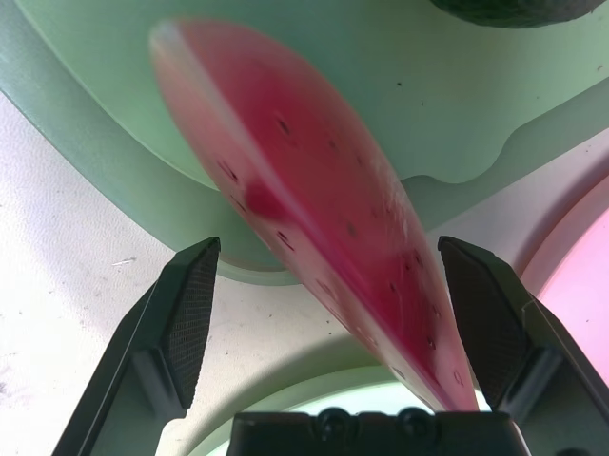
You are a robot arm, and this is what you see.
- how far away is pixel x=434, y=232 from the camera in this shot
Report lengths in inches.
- 5.8 in.
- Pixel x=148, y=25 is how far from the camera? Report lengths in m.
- 0.103 m.
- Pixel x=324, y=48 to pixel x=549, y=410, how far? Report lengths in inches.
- 4.3 in.
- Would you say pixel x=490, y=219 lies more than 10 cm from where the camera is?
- Yes.
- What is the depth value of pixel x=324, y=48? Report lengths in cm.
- 11.4 cm.
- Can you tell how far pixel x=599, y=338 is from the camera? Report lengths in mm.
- 184 mm.
